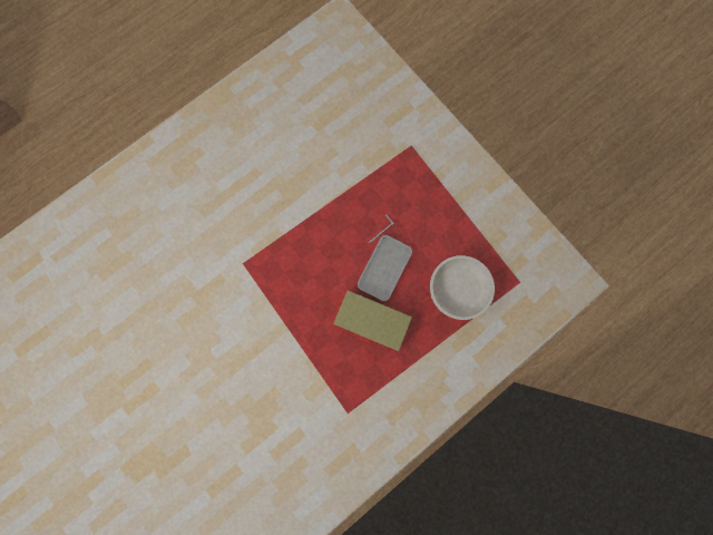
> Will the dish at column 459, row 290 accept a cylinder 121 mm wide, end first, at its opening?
no
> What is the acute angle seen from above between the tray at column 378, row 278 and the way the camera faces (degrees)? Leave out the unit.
26
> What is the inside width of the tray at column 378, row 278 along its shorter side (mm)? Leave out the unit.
43
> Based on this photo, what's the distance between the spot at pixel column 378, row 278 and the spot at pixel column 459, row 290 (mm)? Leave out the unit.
111
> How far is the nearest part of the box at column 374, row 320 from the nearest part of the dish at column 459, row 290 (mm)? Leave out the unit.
34
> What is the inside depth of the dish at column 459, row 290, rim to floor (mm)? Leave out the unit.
21
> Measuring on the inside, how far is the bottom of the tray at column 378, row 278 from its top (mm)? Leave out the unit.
8
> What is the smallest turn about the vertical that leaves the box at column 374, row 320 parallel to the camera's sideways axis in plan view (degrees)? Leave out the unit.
22
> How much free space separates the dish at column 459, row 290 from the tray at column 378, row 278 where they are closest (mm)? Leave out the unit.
38
